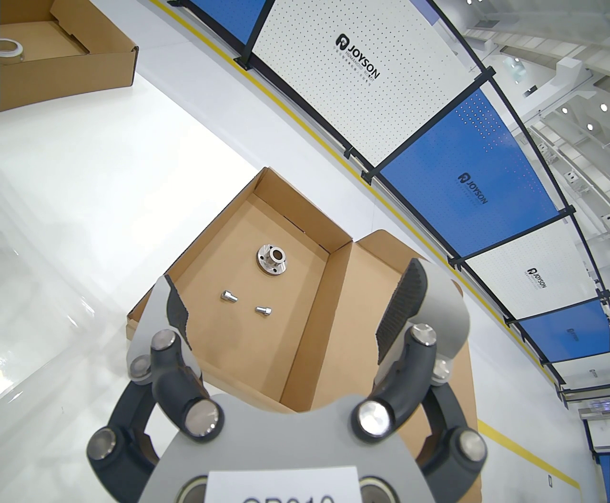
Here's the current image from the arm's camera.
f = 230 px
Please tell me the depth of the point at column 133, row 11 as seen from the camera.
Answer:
Roughly 124.5 centimetres
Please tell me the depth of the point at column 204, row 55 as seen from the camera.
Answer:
Roughly 139.0 centimetres
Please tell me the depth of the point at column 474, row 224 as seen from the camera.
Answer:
Roughly 177.1 centimetres
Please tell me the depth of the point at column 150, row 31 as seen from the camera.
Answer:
Roughly 124.3 centimetres
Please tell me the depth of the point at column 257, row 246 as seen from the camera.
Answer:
Roughly 37.2 centimetres
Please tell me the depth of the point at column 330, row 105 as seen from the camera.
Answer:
Roughly 138.2 centimetres
